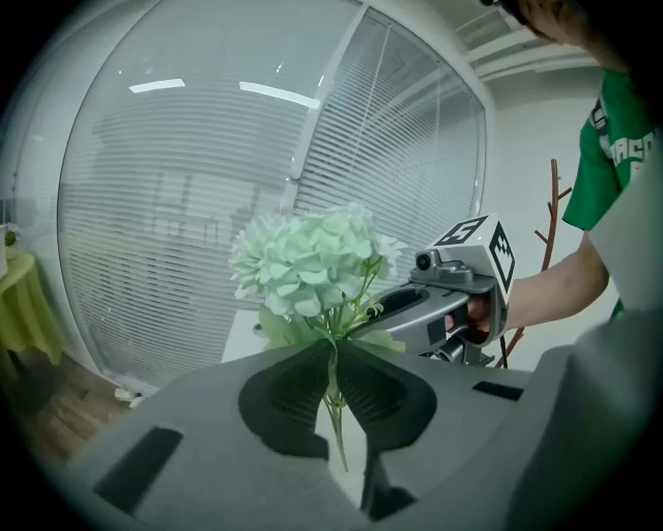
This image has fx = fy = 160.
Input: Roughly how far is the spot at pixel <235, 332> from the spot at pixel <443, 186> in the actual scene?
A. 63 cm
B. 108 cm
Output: B.
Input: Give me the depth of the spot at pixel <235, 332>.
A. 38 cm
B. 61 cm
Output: A.
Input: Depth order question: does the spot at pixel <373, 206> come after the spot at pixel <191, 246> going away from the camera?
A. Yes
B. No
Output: A.
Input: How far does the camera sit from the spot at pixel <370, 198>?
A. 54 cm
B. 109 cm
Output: A.
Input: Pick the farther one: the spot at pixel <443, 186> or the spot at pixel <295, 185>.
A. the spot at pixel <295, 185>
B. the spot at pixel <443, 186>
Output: B.
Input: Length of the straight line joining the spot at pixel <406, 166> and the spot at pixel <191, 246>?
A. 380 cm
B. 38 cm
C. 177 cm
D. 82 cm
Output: D.
